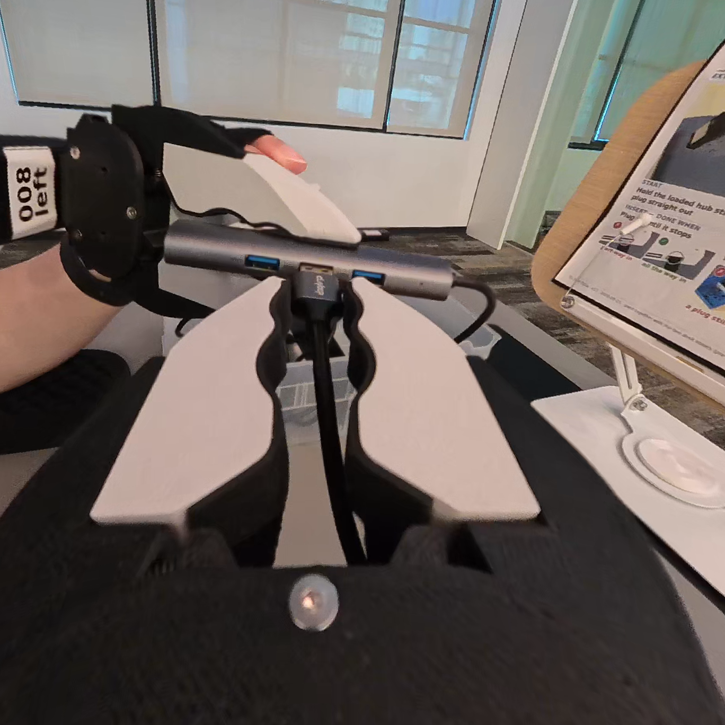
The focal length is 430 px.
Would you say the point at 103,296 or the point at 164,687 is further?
the point at 103,296

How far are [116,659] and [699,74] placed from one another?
0.512 metres

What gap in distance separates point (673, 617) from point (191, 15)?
3.009 m

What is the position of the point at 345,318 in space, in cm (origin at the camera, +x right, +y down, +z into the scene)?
(-0.6, -1.4, 12.5)

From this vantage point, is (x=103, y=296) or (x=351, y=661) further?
(x=103, y=296)

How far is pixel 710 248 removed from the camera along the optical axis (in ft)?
1.109

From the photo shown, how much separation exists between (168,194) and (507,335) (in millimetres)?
536

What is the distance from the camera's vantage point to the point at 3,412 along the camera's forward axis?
34.3 centimetres

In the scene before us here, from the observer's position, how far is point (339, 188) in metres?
2.973

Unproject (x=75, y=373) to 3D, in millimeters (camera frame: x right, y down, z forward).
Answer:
(-281, 8, 395)

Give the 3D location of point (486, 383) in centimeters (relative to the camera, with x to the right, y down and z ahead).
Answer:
(2.5, 0.3, 9.2)

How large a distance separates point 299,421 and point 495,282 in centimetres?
268.6

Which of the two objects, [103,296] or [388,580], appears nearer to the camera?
[388,580]

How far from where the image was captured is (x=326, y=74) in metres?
2.557

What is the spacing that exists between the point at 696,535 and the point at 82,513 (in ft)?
1.513

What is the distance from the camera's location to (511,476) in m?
0.075

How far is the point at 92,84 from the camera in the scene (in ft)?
6.711

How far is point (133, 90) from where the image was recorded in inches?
84.48

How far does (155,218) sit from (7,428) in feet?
0.889

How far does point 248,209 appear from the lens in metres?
0.162

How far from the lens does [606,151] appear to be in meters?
0.410
